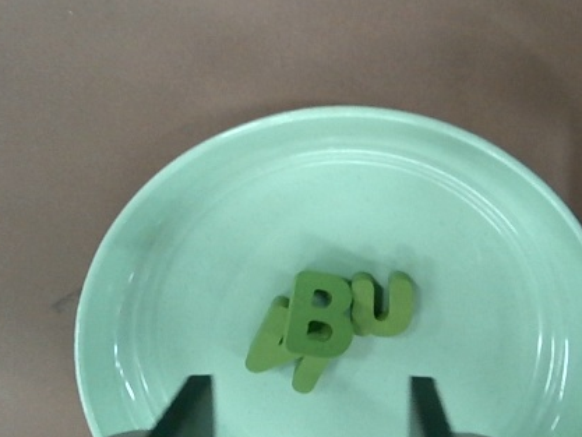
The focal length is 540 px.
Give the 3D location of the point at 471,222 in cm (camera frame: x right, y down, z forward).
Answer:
(6.6, 0.2, 19.2)

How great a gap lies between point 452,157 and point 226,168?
7.7 cm

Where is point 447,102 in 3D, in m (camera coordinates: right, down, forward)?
(0.057, -0.042, 0.192)

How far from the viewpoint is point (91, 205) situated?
0.714 feet

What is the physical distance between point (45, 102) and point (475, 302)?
17.8 cm

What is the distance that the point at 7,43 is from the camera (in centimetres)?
20.4

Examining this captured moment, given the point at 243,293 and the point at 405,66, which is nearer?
the point at 405,66

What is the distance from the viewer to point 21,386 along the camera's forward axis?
242 millimetres

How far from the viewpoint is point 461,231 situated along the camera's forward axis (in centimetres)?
19.5

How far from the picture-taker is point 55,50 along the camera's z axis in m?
0.203

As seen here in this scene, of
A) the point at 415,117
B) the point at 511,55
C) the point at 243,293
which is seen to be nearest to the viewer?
the point at 415,117

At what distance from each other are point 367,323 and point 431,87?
89mm

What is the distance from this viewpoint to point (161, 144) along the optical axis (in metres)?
0.208

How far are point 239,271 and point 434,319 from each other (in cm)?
7.8

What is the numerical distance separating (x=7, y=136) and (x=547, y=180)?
0.204 metres

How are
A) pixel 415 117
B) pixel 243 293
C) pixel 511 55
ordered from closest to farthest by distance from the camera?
1. pixel 415 117
2. pixel 511 55
3. pixel 243 293

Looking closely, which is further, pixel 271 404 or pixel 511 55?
pixel 271 404

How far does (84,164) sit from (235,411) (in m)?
0.116

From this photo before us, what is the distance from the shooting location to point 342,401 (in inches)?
8.76

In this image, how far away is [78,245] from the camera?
0.729ft

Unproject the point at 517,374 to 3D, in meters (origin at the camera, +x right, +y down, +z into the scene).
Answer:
(0.090, 0.063, 0.208)

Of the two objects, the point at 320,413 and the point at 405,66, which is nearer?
the point at 405,66

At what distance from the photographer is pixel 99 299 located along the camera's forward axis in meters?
0.199
